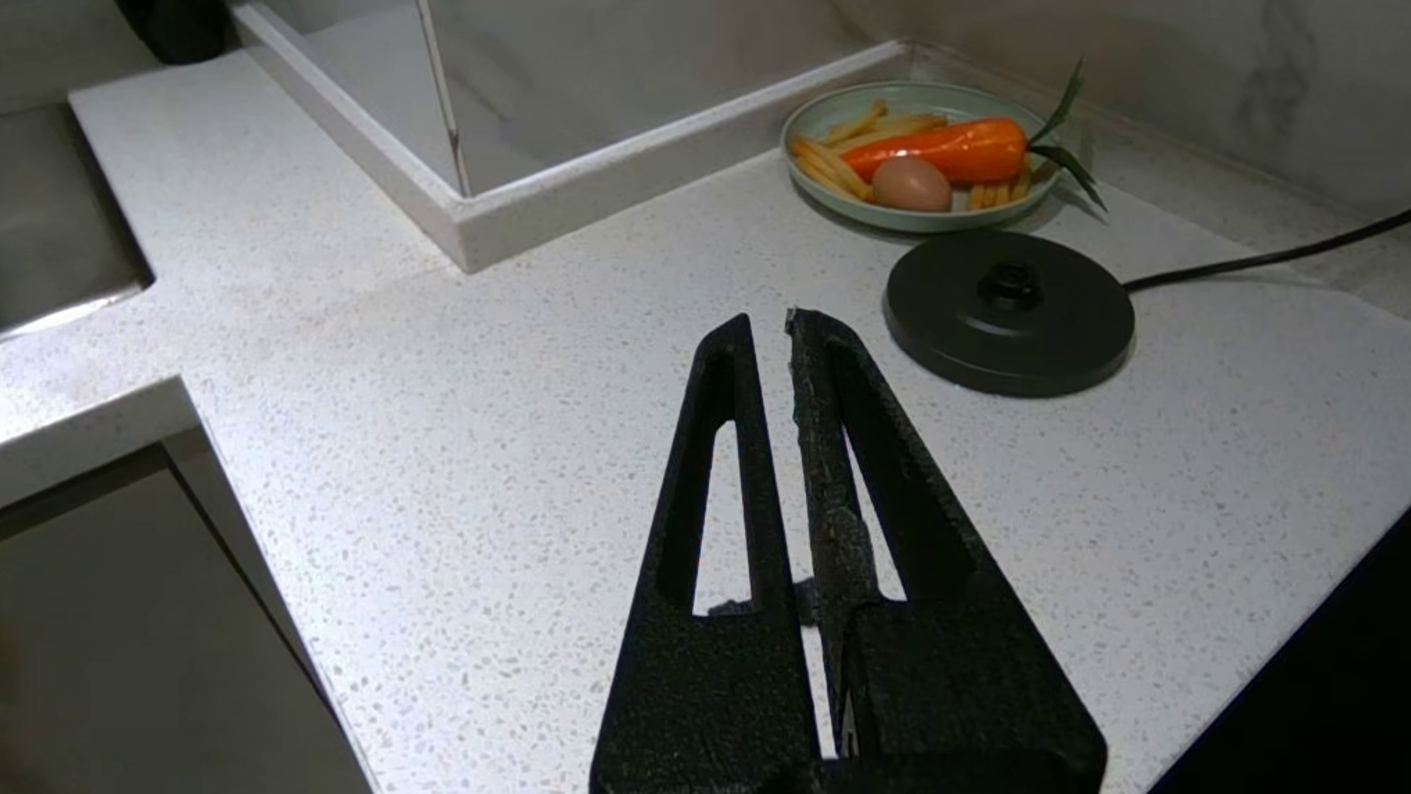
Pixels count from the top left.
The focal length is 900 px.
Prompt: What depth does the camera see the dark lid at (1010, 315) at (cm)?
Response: 50.0 cm

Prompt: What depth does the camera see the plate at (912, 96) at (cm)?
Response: 69.2 cm

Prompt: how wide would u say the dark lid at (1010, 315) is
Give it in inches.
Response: 5.3 in

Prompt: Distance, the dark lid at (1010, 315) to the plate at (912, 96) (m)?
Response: 0.264 m

